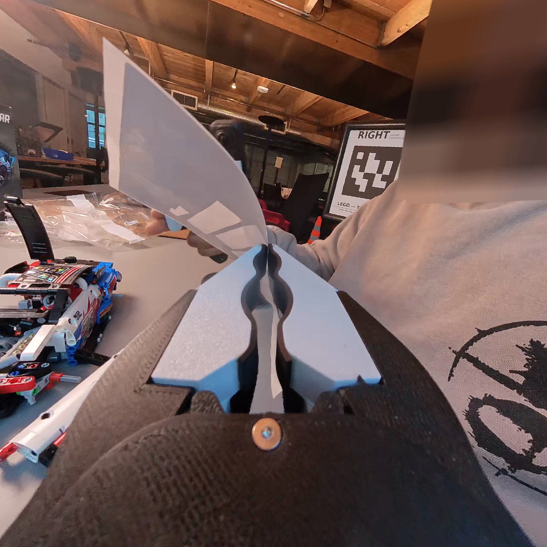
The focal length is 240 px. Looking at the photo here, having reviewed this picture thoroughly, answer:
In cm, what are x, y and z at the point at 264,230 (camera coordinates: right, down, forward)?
(-0.5, -2.5, 13.9)

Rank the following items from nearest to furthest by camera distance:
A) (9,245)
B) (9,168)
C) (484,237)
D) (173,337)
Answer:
(173,337), (484,237), (9,245), (9,168)

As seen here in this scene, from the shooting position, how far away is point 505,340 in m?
0.209

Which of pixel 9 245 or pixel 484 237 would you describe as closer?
pixel 484 237

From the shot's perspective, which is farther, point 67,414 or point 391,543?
point 67,414

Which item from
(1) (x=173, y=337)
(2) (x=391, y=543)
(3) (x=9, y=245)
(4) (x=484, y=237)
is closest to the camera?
(2) (x=391, y=543)

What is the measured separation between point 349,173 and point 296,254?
461 mm

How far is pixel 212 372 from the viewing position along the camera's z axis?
6.6cm

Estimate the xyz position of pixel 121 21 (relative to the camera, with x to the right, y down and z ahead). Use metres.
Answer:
(-1.953, -3.253, 3.002)

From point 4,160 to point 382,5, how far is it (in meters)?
4.665

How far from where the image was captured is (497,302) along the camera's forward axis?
22.4 cm

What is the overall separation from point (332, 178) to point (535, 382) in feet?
2.463

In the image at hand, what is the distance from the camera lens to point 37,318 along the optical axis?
21.8 cm

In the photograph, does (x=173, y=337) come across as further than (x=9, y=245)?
No

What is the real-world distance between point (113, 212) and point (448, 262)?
2.380 feet

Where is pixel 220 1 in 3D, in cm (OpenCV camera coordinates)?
(-66.0, -338.2, 290.7)

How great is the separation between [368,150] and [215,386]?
0.839m

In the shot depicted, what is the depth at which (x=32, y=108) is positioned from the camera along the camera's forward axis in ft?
12.418

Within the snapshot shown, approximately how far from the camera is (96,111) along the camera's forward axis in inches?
161.56

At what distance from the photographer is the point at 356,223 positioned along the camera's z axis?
47.1 centimetres

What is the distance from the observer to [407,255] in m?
0.317

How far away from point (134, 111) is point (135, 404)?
11.7 centimetres

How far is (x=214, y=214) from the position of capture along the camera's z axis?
14.5cm
